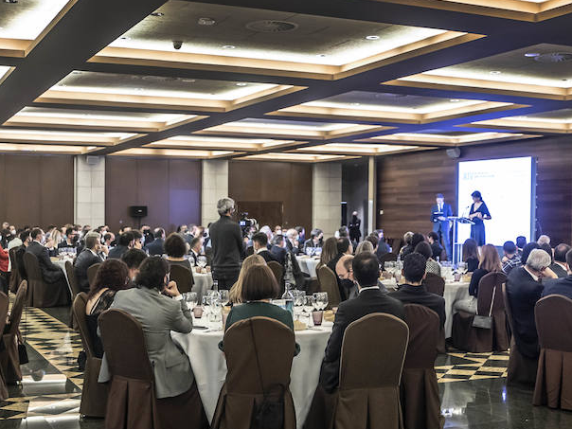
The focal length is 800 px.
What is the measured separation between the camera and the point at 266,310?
495cm

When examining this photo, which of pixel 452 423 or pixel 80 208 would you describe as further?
pixel 80 208

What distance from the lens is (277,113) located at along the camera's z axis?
13994mm

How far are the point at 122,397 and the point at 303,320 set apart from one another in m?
1.46

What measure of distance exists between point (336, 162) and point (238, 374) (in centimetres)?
2234

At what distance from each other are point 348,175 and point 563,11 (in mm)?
20590

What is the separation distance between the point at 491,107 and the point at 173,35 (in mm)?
6868

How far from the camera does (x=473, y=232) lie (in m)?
17.9

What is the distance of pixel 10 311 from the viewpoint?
7331mm

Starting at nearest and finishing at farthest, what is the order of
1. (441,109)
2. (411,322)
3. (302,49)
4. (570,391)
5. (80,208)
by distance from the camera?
1. (411,322)
2. (570,391)
3. (302,49)
4. (441,109)
5. (80,208)

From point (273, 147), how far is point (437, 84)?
1067cm

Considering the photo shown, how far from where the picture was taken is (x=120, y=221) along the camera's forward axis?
24.6m

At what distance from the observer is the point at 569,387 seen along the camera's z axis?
21.2 feet

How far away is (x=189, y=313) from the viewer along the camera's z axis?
5.55 m

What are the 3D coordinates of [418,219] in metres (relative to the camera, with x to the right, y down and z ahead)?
(3.80, 0.14, 23.00)

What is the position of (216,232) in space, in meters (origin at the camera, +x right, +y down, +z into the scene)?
(-0.85, 0.22, 9.66)

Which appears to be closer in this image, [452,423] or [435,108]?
[452,423]

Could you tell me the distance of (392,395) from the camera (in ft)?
17.1

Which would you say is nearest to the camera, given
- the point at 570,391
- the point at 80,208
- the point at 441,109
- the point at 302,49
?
the point at 570,391

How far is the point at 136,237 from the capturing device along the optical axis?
415 inches

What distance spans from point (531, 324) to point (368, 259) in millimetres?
2601

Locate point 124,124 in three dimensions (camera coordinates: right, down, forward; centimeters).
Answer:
(-342, -190, 1683)

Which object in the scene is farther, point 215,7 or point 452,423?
point 215,7
